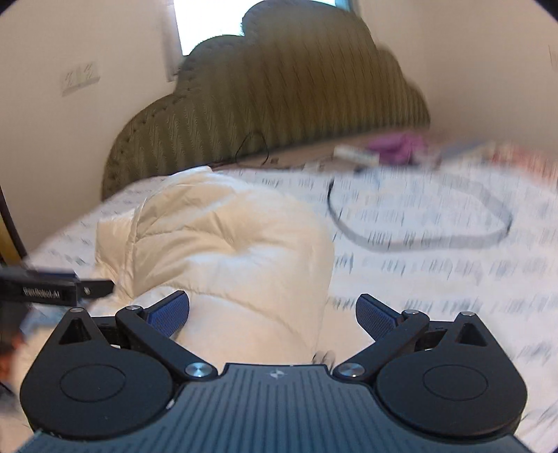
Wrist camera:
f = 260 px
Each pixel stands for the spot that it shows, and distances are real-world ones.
Question: Distance from the spot at pixel <423, 335> to the spot at pixel <429, 54>?
Answer: 220.3 cm

Question: The spot at pixel <238, 372> and the spot at pixel <453, 48>: distance?
Answer: 217.9 cm

Question: How far is the spot at pixel <248, 160> from where the picture was taken?
Answer: 106.2 cm

Question: How far away does the spot at pixel <238, 372> sit from the point where this was shot?
Answer: 5.6 cm

Question: Give the 3D distance separating the spot at pixel <167, 421> and the spot at pixel <248, 160>.
Answer: 108.5 cm

Question: Work out how far the spot at pixel <453, 48> is from the camera's viewpoint.
Answer: 116.7 cm

